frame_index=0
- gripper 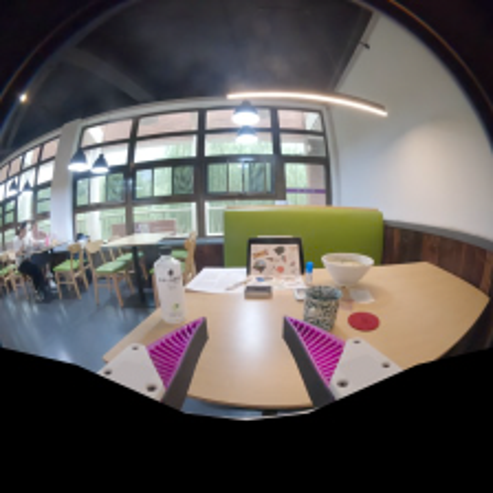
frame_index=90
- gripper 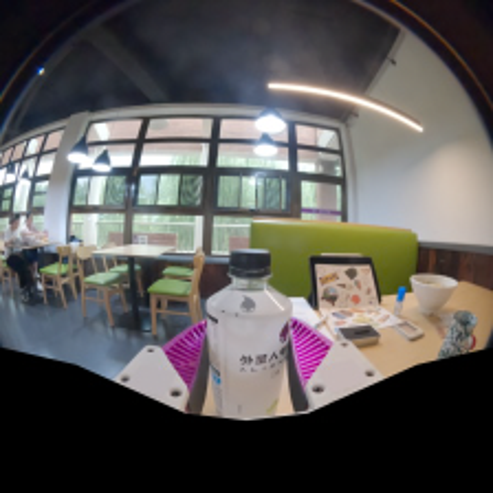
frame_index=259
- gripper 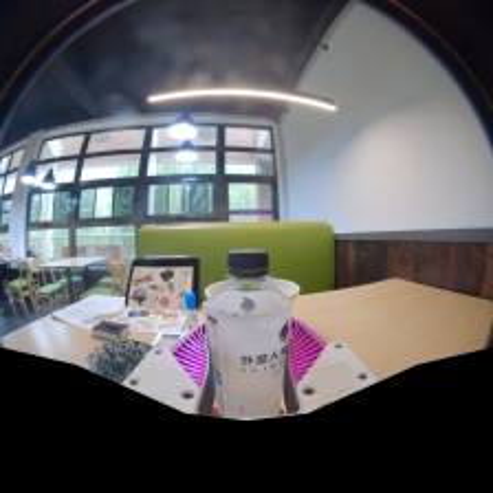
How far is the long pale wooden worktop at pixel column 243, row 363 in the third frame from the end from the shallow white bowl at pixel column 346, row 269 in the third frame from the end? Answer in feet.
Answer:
1.5 feet
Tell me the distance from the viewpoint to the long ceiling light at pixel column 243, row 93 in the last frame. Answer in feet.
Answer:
2.8 feet
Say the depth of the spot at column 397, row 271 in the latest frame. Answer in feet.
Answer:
2.6 feet
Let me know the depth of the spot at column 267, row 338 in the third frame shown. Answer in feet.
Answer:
0.3 feet
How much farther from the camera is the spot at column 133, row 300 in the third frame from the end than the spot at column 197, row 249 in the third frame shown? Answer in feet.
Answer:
3.2 feet
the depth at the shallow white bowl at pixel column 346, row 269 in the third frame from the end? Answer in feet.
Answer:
1.9 feet
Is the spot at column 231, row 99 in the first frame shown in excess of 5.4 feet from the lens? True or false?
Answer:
true
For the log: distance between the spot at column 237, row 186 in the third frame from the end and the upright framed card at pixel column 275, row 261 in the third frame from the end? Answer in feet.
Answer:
8.4 feet
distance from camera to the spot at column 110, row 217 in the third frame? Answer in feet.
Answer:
8.2 feet
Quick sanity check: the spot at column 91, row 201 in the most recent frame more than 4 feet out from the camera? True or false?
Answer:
true
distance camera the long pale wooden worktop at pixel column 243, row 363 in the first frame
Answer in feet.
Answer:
1.0 feet
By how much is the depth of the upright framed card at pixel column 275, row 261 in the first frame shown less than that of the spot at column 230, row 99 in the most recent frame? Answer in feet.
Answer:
5.7 feet
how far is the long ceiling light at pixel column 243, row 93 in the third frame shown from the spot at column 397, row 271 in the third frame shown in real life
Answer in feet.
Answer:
4.4 feet
